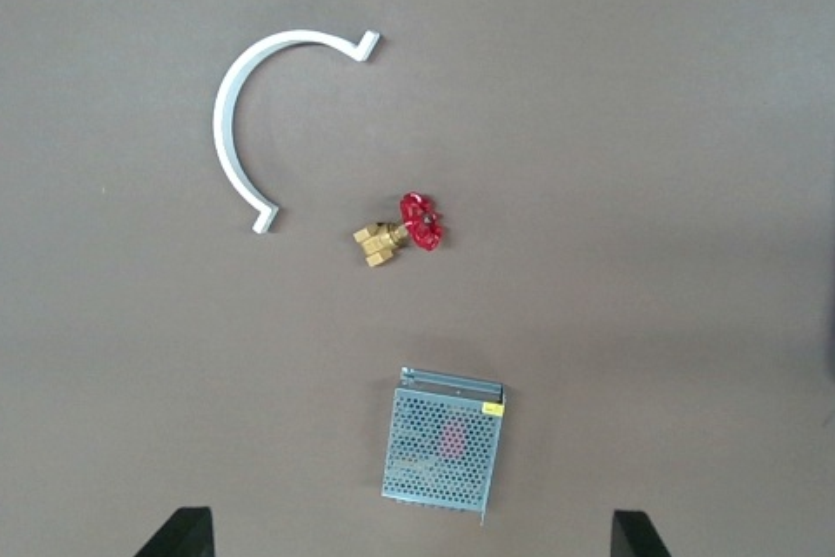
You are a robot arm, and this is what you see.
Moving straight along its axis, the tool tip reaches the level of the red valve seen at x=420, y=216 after 41.3 centimetres.
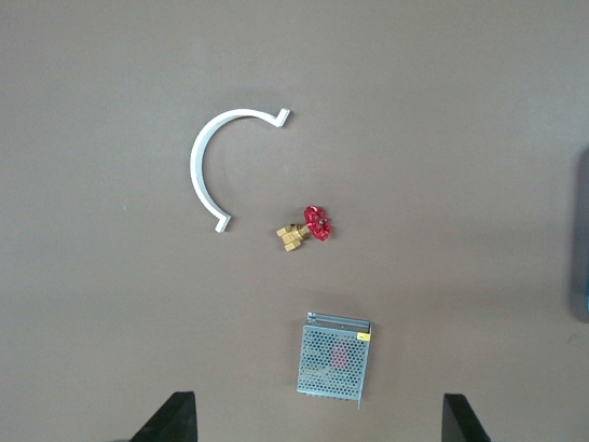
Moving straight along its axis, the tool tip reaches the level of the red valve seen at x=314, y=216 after 42.3 centimetres.
